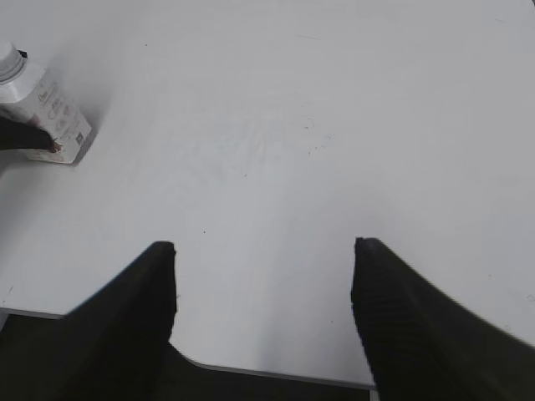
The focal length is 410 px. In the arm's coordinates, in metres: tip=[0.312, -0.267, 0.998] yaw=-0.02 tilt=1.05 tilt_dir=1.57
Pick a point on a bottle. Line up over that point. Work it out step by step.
Bottle: pixel (51, 117)
Going straight down, the gripper lands at: (270, 399)
Offset right in the image ≈ -0.210 m
Offset up in the image ≈ 0.247 m
Image right, in the arm's axes = (cos(yaw), sin(yaw)) = (cos(-0.02), sin(-0.02)) = (1.000, -0.020)
Image up, in the arm's axes = (-sin(yaw), cos(yaw)) = (0.020, 1.000)
Move = offset right · image right + offset up · image up = -0.210 · (1.000, -0.020) + 0.247 · (0.020, 1.000) = (-0.205, 0.251) m
New position = tip + move = (0.312, -0.267) + (-0.205, 0.251) = (0.107, -0.016) m
Distance to move = √((-0.205)² + 0.251²) = 0.324 m
Lined up already (within 0.02 m)? 0.324 ≥ 0.02, so no
